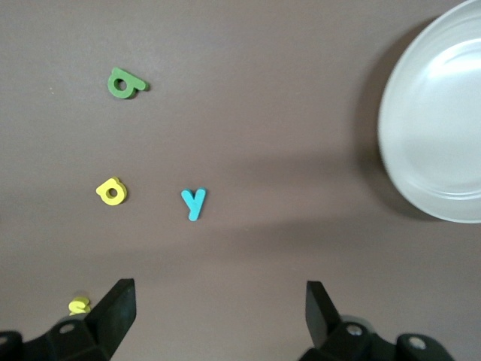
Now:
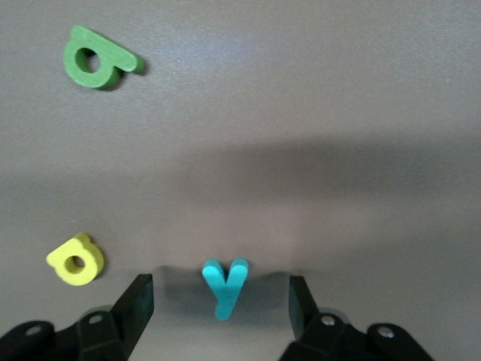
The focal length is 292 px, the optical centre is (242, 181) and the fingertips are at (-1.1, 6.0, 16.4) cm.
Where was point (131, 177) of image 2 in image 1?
[142, 145]
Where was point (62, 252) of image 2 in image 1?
[104, 186]
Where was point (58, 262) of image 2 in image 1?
[102, 192]
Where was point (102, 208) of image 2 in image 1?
[126, 162]
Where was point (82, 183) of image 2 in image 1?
[115, 149]
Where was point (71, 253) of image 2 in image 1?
[109, 186]
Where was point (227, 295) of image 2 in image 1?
[195, 207]
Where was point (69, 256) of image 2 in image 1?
[108, 188]
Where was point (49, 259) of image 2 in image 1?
[97, 191]
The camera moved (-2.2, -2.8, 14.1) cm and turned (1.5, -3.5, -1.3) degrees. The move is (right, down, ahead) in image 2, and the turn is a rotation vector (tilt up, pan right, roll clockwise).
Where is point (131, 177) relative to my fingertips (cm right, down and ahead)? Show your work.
In image 1: (142, 145)
Lens distortion: small
Corrected for the turn = (142, 145) rotated by (-1.5, 3.5, 1.3) degrees = (163, 151)
Shift in x = 163 − 131 = 32 px
Pixels from centre = 163 − 242 = -79 px
Depth = (focal length × move right − pixels from centre × move ahead) ÷ shift = (292 × (-2.2) − (-79) × 14.1) ÷ 32 = (-642.4 − (-1113.9)) ÷ 32 = 471.5 ÷ 32 = 14.7 cm
Right of the camera = (x − centre x) × depth ÷ focal length = (131 − 242) × 14.7 ÷ 292 = -5.6 cm
Down from the camera = (y − centre y) × depth ÷ focal length = (177 − 181) × 14.7 ÷ 292 = -0.2 cm
Offset = (right, down, depth) − fingertips = (-5.6, -0.2, 14.7) − (-1.1, 6.0, 16.4) = (-4.5, -6.2, -1.7) cm
Is that point where the fingertips would close? no
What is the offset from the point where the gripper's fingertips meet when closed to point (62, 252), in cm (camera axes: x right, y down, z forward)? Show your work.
In image 1: (104, 186)
Lens distortion: small
Corrected for the turn = (104, 186) rotated by (-1.5, 3.5, 1.3) degrees = (125, 191)
Shift in x = 125 − 62 = 63 px
Pixels from centre = 125 − 242 = -117 px
Depth = (focal length × move right − pixels from centre × move ahead) ÷ shift = (292 × (-2.2) − (-117) × 14.1) ÷ 63 = (-642.4 − (-1649.7)) ÷ 63 = 1007.3 ÷ 63 = 16.0 cm
Right of the camera = (x − centre x) × depth ÷ focal length = (62 − 242) × 16.0 ÷ 292 = -9.9 cm
Down from the camera = (y − centre y) × depth ÷ focal length = (252 − 181) × 16.0 ÷ 292 = 3.9 cm
Offset = (right, down, depth) − fingertips = (-9.9, 3.9, 16.0) − (-1.1, 6.0, 16.4) = (-8.8, -2.1, -0.4) cm
Is that point where the fingertips would close? no
